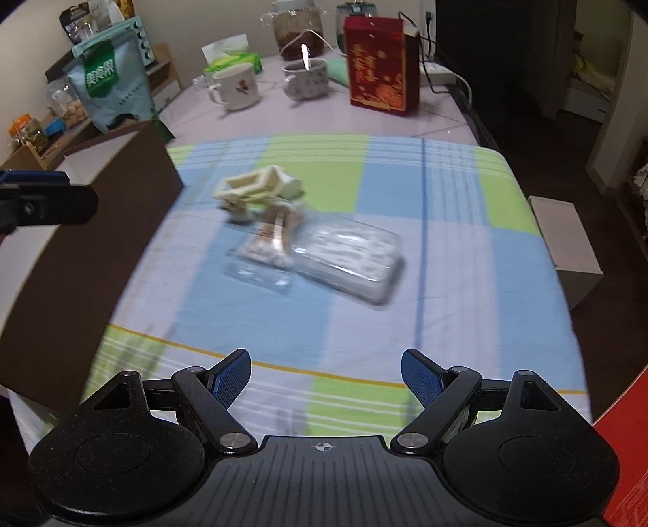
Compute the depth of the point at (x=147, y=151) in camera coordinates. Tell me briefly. 30.4 centimetres, roughly.
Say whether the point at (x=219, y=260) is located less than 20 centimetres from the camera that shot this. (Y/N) N.
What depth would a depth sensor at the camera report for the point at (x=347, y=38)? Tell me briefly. The point at (x=347, y=38) sits about 36.5 centimetres away.
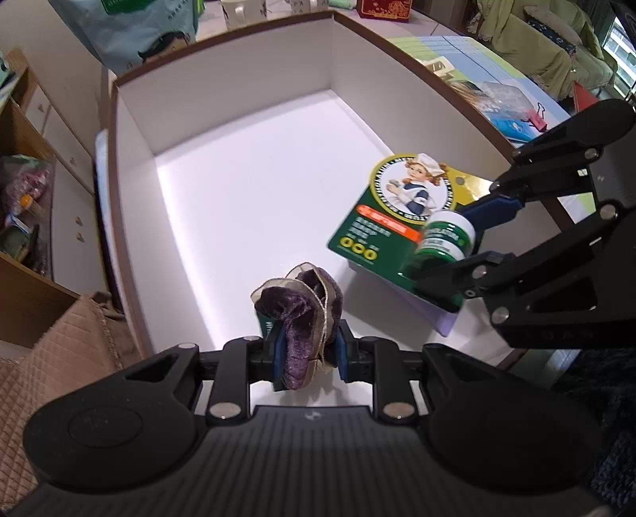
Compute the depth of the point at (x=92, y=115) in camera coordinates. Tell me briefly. 99.2 centimetres, roughly.
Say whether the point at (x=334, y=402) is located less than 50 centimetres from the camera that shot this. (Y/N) Y.
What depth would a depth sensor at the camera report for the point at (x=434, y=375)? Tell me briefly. The point at (x=434, y=375) sits about 8.0 centimetres away.
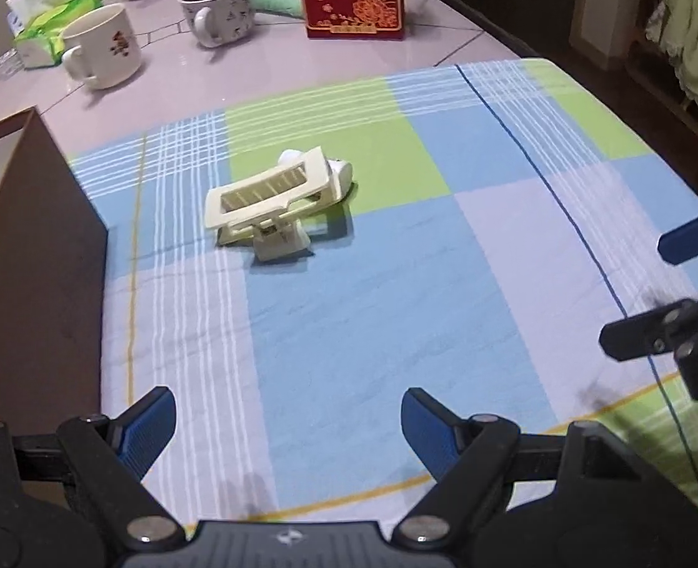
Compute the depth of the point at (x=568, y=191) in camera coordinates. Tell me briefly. 31.2 centimetres, roughly.
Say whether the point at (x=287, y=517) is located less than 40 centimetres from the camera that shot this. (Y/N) Y.
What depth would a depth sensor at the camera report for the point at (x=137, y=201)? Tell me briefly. The point at (x=137, y=201) sits about 33.3 centimetres away.
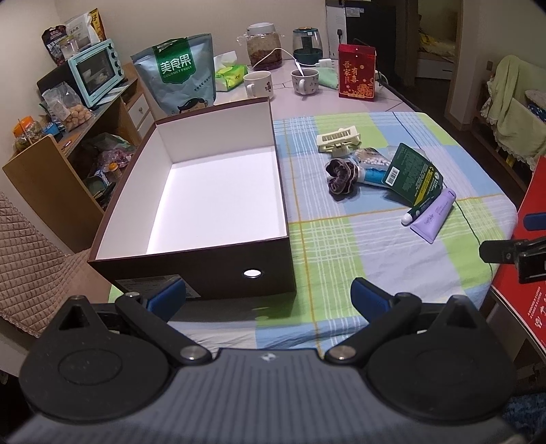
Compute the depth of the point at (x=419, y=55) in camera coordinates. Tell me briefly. 234.6 centimetres, roughly.
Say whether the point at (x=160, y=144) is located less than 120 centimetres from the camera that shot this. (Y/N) Y.
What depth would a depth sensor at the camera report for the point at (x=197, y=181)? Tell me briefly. The point at (x=197, y=181) sits about 49.7 centimetres away.
